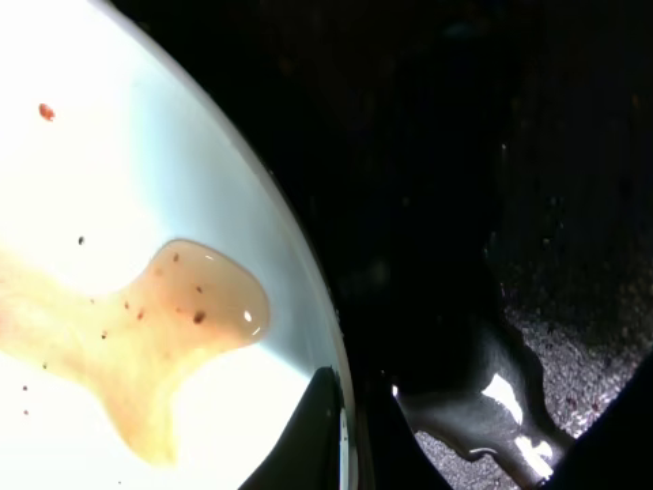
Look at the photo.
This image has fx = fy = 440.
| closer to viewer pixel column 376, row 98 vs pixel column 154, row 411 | Pixel column 376, row 98. |
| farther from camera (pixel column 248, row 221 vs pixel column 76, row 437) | Pixel column 76, row 437. |
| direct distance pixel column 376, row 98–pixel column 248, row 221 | 3.5 centimetres. |
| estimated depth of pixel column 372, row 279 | 9.0 centimetres. |
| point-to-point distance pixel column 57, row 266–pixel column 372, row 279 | 7.6 centimetres. |
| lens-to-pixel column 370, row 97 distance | 8.0 centimetres. |
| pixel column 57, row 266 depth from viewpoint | 10.7 centimetres. |
